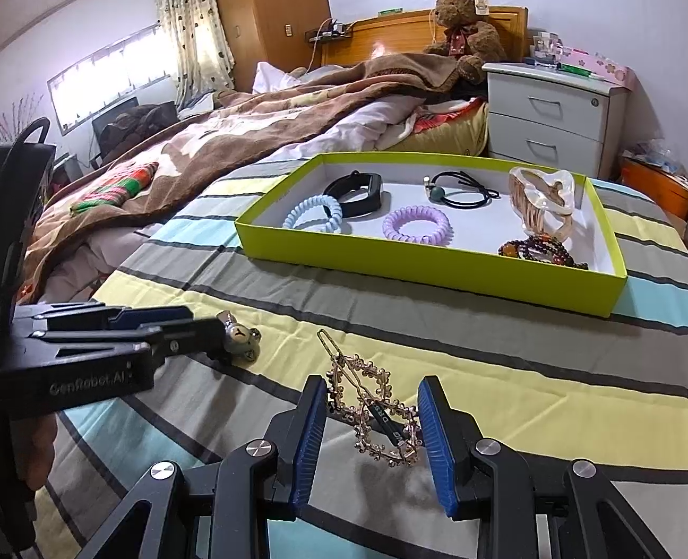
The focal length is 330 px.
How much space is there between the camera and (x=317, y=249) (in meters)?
0.223

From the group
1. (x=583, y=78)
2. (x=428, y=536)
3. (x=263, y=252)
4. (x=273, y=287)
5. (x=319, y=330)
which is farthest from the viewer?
(x=583, y=78)

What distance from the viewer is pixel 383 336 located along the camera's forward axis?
0.593 ft

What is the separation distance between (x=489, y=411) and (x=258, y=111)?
1.511 meters

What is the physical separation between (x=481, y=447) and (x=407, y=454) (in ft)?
0.135

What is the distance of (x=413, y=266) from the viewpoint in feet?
0.648

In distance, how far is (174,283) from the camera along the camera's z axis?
26.6 cm

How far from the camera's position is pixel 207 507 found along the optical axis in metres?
0.061

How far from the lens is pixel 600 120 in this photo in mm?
588

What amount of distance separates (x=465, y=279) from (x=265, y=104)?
144.0cm

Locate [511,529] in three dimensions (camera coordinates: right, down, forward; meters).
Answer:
(0.032, 0.048, 0.043)

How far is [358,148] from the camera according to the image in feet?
2.295

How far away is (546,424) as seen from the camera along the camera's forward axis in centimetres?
12.0

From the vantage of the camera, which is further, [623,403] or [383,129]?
[383,129]

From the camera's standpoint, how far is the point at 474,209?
0.261 meters

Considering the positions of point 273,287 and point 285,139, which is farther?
point 285,139

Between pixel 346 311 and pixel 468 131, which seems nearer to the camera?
pixel 346 311

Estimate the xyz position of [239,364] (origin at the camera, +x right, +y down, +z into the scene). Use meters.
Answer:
(-0.063, 0.050, 0.184)

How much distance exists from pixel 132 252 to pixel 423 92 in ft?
2.995

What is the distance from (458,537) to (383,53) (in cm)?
201.8

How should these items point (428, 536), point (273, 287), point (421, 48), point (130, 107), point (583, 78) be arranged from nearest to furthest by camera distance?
point (428, 536) < point (273, 287) < point (583, 78) < point (421, 48) < point (130, 107)

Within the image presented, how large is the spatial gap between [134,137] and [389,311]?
246.0 cm

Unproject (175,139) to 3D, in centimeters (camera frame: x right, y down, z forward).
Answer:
(-65.8, -55.1, 106.9)
